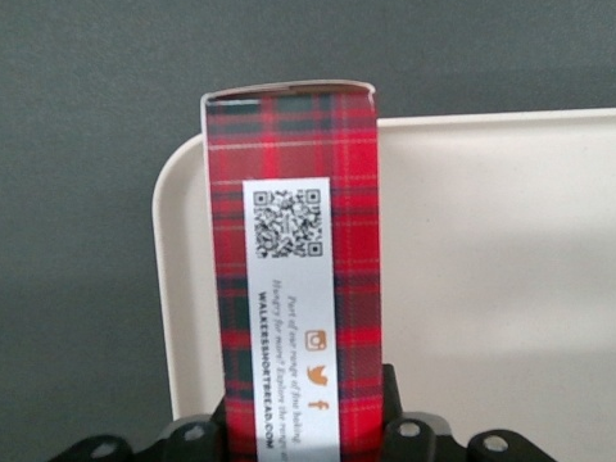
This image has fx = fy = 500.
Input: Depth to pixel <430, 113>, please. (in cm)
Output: approximately 20.6 cm
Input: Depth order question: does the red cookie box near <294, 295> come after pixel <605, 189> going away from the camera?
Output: no
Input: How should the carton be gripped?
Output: Gently by its sides, without crushing it
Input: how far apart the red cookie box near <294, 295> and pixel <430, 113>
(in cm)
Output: approximately 12.7 cm
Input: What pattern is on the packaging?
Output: Red and dark tartan plaid
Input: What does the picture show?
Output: A red plaid Walkers shortbread box held by a black gripper, with a pale tray behind it on a dark grey surface.
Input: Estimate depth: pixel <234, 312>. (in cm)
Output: approximately 11.3 cm
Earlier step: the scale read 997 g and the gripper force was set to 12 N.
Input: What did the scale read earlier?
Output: 997 g
